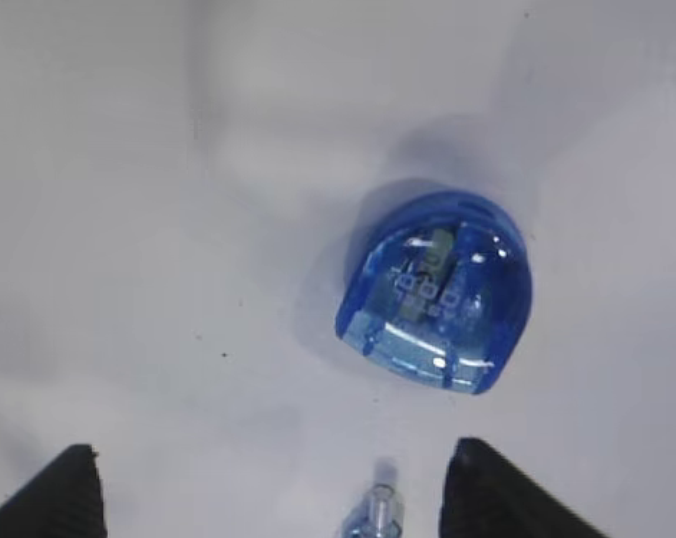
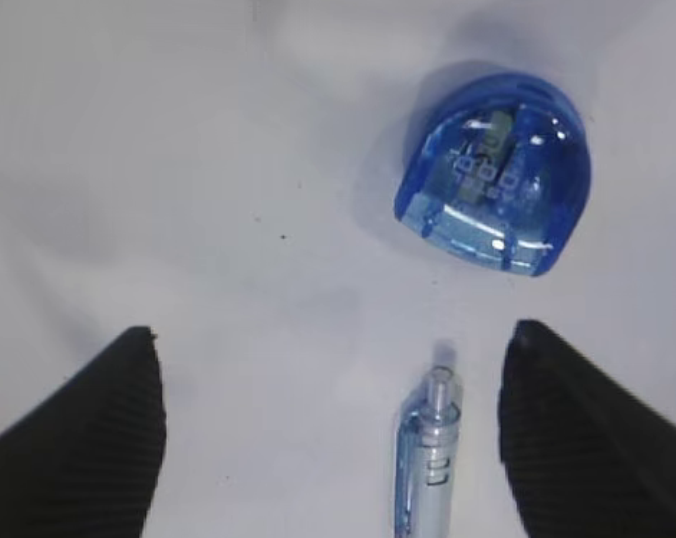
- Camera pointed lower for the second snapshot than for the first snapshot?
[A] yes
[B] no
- [A]
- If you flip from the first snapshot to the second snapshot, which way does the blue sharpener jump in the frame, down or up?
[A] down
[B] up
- [B]
